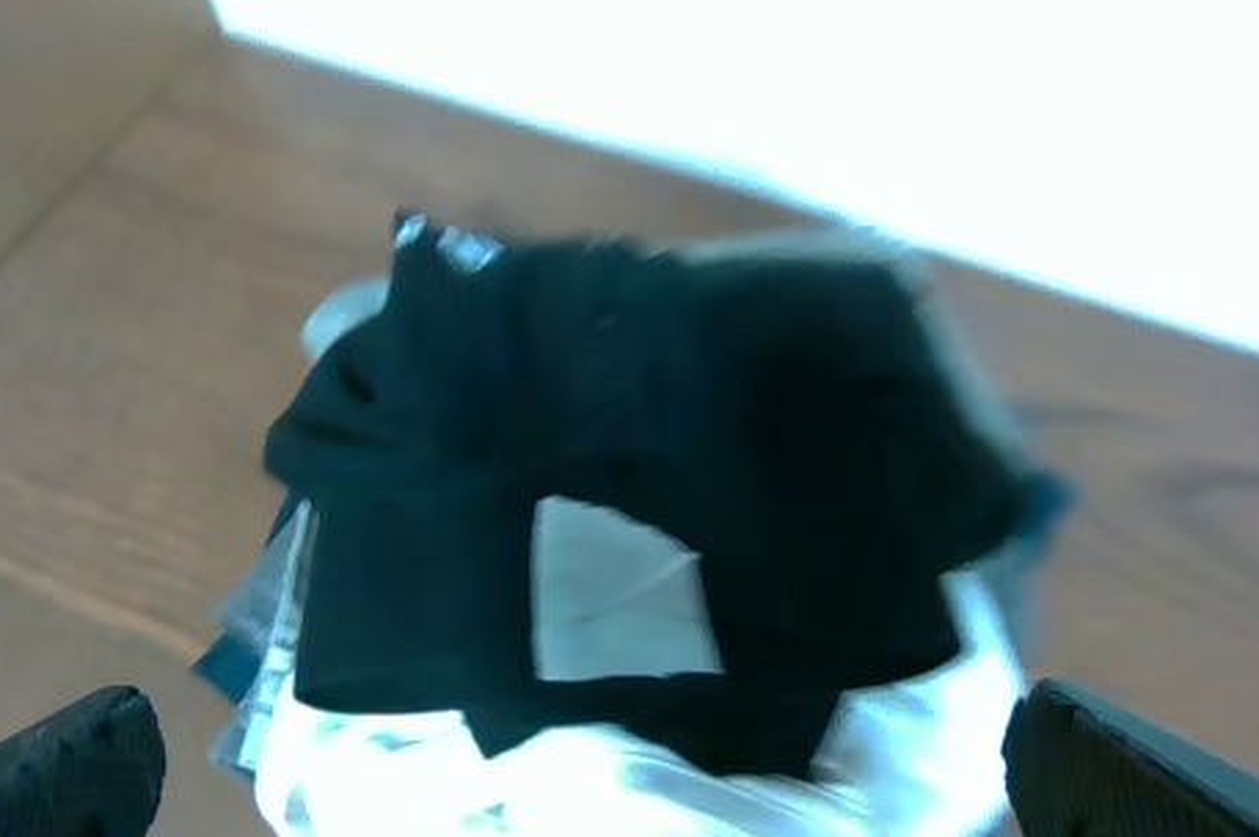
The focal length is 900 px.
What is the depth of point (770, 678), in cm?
26.1
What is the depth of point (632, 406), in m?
0.30
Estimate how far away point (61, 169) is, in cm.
50.1
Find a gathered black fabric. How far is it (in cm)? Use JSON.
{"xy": [712, 397], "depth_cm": 30.1}
